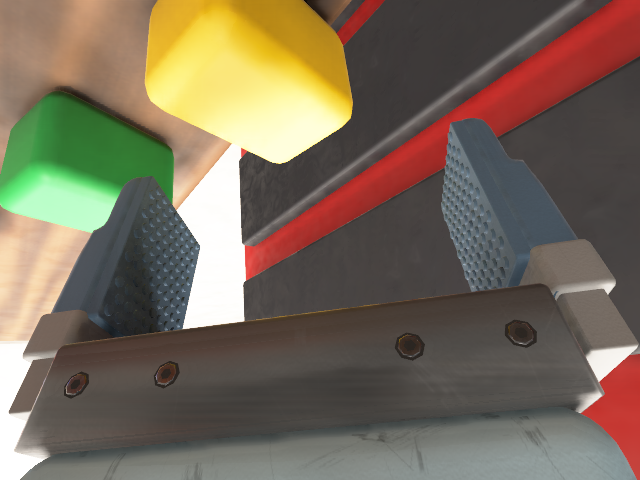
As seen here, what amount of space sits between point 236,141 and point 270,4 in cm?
4.4

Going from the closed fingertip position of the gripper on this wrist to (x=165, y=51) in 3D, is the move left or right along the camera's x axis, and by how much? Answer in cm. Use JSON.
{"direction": "left", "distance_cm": 3.8}

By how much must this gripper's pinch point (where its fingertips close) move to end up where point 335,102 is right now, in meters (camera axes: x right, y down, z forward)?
(0.010, -0.028, -0.009)

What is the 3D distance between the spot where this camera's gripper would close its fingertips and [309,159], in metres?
0.52

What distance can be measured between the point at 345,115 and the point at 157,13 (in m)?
0.07

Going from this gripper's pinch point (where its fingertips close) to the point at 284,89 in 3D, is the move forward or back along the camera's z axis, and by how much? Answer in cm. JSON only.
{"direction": "back", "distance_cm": 2.1}

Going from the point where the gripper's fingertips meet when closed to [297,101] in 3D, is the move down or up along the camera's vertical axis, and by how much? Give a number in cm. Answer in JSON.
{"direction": "up", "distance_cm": 2.6}

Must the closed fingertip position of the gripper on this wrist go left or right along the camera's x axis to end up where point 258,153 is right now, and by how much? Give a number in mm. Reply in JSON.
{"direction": "left", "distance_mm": 18}

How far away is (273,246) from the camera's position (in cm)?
74.9

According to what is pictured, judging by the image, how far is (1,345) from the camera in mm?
5196

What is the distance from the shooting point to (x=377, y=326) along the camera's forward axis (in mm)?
65

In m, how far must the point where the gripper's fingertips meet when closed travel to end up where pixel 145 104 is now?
0.09

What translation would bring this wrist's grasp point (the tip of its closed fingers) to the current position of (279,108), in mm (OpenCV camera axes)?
(-8, -25, -14)

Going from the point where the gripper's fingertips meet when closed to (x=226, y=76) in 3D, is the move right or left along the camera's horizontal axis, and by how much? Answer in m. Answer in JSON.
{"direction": "left", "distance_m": 0.021}

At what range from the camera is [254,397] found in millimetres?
61

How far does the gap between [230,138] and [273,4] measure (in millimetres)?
43

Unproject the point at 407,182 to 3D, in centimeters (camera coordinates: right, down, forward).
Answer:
(11.8, -7.7, 49.6)

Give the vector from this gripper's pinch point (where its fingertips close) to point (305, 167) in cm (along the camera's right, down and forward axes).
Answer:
(-2.1, -11.0, 51.3)

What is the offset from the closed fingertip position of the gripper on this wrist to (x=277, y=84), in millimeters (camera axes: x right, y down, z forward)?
(-8, -29, -23)

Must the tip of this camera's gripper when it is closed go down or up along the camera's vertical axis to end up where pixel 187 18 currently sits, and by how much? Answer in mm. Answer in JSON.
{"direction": "up", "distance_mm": 41}
